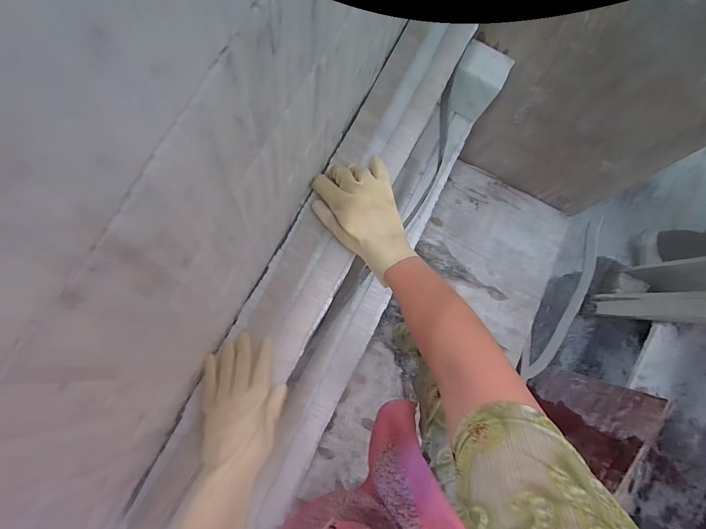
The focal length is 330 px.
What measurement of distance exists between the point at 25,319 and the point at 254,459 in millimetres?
333

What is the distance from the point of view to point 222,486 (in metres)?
0.37

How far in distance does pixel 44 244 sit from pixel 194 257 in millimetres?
131

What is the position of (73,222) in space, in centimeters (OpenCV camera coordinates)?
(-11.3, -1.7, 13.4)

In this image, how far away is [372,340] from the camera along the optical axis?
86.8 centimetres

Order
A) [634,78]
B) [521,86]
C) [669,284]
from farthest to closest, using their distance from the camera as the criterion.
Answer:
[669,284] > [521,86] > [634,78]

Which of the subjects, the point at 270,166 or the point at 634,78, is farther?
the point at 634,78

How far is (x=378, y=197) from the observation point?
0.45 m

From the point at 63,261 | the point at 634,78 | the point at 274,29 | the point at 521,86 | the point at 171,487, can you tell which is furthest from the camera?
the point at 521,86

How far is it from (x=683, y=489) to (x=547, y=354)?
42.3 cm

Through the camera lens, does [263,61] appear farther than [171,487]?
No

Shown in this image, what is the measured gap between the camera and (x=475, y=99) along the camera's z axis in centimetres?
69.0

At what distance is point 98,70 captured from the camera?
11.2cm

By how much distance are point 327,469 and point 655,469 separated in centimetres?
80.5

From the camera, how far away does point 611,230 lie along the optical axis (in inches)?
46.64

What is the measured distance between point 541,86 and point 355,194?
54.6 centimetres

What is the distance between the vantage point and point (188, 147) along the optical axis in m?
0.18

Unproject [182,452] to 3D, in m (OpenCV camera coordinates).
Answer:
(-0.218, 0.241, 0.423)

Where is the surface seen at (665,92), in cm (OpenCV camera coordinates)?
(55.9, -30.9, 59.2)

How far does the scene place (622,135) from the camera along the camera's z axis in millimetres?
697

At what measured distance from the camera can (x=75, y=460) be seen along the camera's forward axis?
0.23 meters

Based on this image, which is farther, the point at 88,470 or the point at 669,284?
the point at 669,284

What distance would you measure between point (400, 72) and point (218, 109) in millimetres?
429
